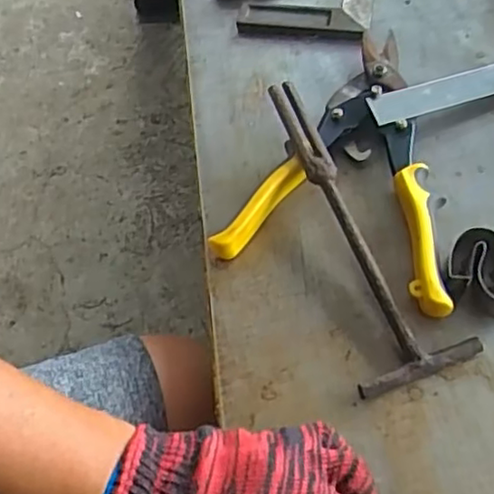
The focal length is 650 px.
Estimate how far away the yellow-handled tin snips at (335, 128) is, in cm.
46.8
